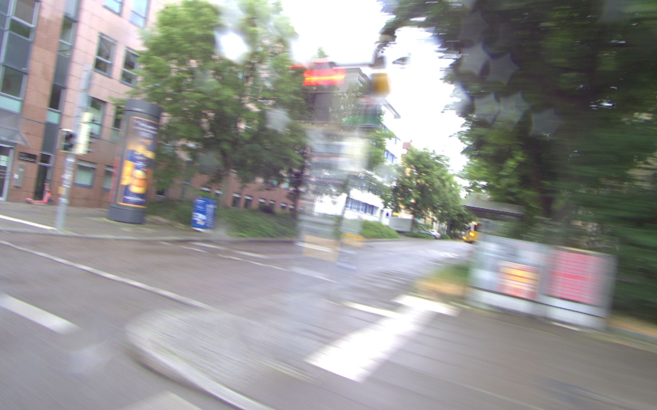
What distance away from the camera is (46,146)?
1881 centimetres

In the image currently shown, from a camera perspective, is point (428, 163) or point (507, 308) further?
point (428, 163)

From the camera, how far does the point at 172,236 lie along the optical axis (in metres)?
13.0

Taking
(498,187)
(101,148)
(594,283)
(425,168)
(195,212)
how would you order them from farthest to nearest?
1. (425,168)
2. (498,187)
3. (101,148)
4. (195,212)
5. (594,283)

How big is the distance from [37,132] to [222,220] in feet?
33.9

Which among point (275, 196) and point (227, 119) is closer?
point (227, 119)

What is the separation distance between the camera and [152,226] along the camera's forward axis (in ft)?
50.8

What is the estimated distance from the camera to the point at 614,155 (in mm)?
7194

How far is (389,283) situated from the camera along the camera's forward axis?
9.32m

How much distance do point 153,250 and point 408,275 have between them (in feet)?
22.7

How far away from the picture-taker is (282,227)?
1981 cm

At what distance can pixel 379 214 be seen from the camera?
62768 mm

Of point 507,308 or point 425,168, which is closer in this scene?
point 507,308

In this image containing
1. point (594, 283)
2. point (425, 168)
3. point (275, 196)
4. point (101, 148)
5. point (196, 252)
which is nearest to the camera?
point (594, 283)

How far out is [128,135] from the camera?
1523 centimetres

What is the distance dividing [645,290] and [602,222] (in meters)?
1.28

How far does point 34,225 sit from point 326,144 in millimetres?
11396

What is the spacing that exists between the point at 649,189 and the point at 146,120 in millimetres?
15724

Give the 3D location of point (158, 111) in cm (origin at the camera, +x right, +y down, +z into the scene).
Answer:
(-699, -370, 1569)

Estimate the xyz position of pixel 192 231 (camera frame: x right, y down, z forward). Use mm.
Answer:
(-5569, 1061, 15516)

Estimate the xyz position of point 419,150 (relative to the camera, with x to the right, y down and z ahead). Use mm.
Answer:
(11775, -6733, 50523)

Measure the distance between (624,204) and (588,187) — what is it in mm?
674

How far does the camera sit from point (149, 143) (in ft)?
50.8
